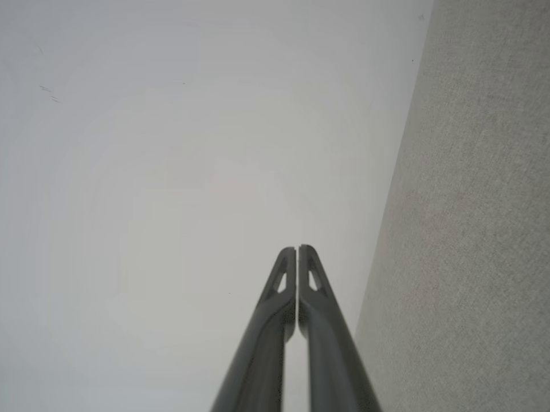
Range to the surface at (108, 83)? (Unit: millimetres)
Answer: 441 mm.
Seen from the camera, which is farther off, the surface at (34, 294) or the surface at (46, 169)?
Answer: The surface at (34, 294).
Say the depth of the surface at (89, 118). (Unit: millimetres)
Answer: 463 mm.
